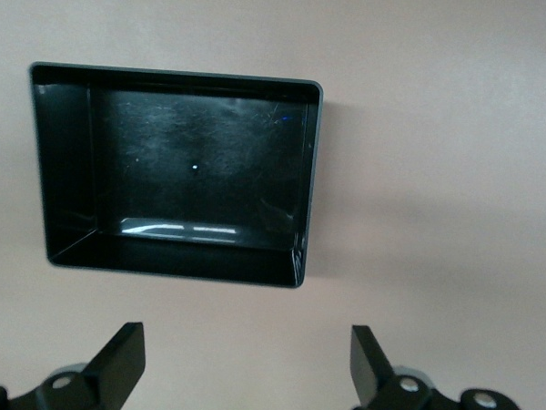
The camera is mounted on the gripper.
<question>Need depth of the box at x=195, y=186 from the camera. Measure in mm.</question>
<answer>501 millimeters.</answer>
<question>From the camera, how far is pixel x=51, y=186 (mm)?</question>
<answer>440 millimeters.</answer>
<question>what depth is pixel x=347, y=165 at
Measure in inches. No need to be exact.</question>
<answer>19 inches.</answer>
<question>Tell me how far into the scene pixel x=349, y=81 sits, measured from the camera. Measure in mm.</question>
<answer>457 millimeters.</answer>
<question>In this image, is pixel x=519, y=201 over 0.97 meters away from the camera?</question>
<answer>No.</answer>
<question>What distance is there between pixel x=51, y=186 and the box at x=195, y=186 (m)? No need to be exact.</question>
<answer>0.18 meters.</answer>
